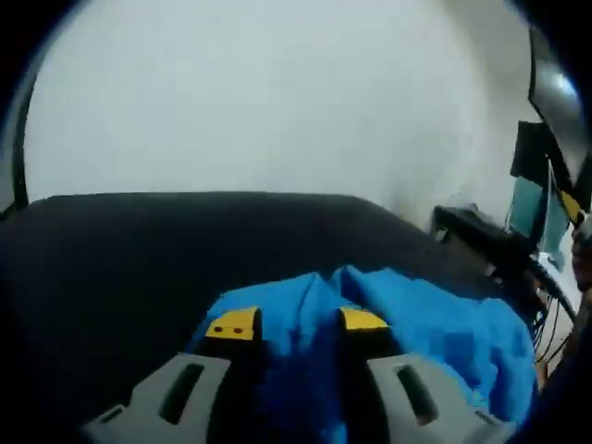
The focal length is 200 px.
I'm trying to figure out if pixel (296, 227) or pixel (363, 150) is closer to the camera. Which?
pixel (296, 227)

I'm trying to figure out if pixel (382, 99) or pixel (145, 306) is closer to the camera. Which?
pixel (145, 306)

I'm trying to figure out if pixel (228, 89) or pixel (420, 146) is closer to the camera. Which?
pixel (228, 89)

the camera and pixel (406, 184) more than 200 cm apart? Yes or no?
no

